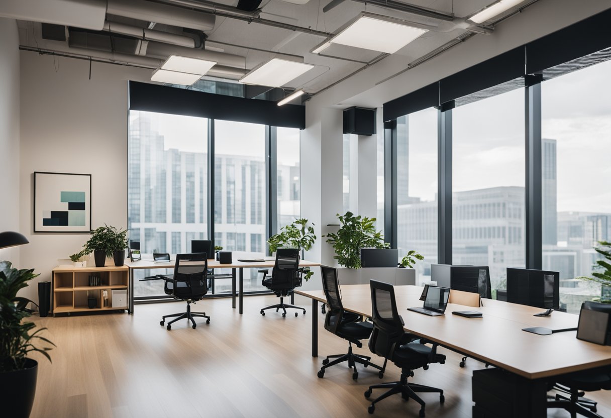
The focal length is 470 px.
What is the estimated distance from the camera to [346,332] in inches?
180

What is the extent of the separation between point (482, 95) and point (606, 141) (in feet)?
5.35

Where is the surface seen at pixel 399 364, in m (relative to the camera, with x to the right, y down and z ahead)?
(0.74, 1.22, 3.69)

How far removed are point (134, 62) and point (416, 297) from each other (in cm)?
544

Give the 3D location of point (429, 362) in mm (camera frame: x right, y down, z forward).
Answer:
(967, 1194, 3658)

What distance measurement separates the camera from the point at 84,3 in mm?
4832

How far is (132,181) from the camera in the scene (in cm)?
878

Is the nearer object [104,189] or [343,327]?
[343,327]

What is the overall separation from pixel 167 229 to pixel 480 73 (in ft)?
20.1

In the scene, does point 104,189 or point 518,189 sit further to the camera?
point 104,189

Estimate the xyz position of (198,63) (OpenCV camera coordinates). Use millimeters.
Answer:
(-1400, -1898, 6137)

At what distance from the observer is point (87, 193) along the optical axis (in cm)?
795

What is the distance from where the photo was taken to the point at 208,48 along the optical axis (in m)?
7.23

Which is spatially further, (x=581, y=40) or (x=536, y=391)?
(x=581, y=40)

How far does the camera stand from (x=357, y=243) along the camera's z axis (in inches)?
343

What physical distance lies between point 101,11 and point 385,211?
20.7 ft

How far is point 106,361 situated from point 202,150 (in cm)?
521

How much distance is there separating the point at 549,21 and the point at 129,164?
279 inches

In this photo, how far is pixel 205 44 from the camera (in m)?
6.97

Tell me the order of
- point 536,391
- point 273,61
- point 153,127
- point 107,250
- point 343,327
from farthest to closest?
point 153,127 → point 107,250 → point 273,61 → point 343,327 → point 536,391

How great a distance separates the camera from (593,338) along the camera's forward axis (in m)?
3.13

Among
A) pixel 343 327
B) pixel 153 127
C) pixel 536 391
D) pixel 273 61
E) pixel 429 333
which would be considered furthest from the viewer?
pixel 153 127

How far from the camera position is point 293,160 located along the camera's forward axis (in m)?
10.3
